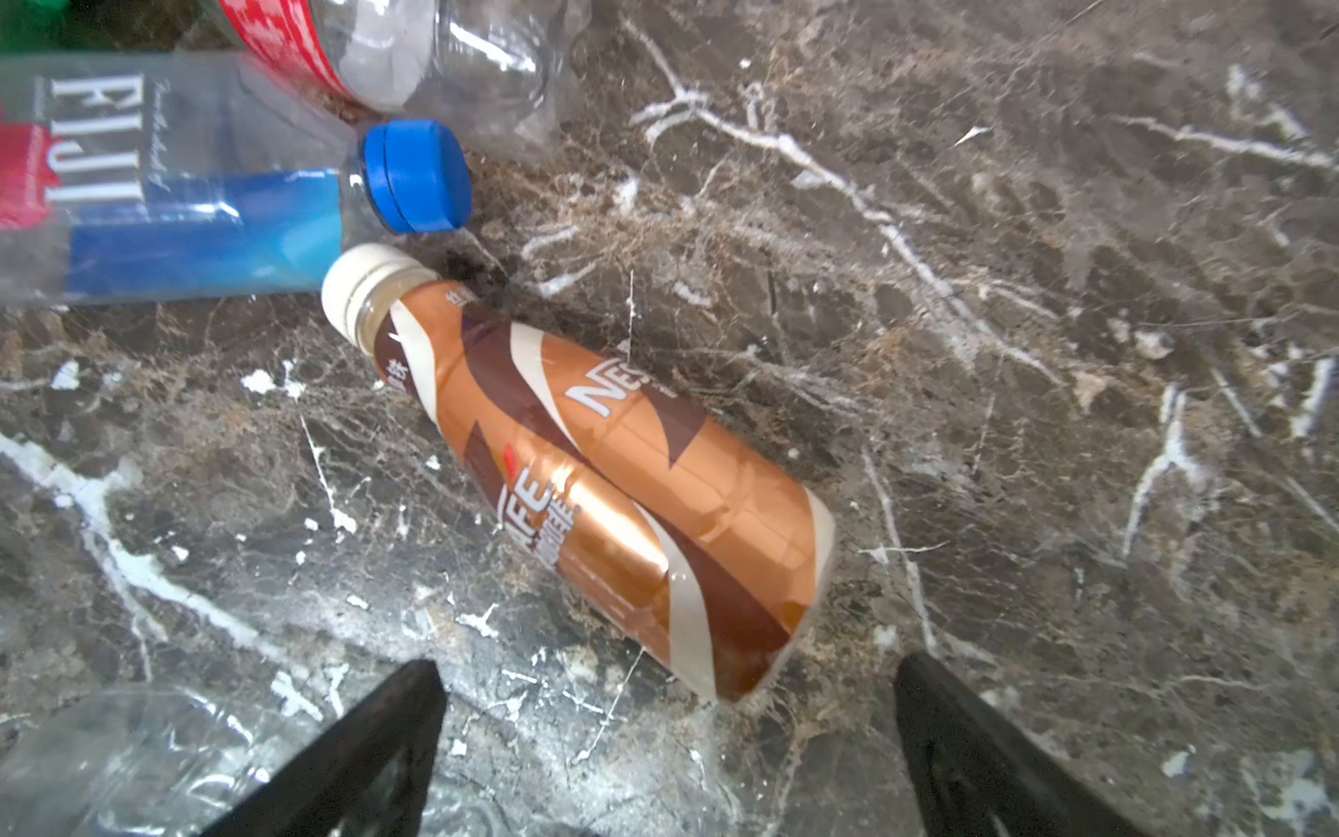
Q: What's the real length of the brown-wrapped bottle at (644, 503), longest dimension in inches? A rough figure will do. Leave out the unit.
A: 6
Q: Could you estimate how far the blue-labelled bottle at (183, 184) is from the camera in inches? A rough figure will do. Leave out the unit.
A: 5
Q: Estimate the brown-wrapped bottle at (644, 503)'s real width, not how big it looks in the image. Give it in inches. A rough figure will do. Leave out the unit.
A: 2
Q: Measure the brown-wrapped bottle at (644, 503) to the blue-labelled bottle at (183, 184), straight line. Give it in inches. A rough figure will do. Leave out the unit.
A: 6
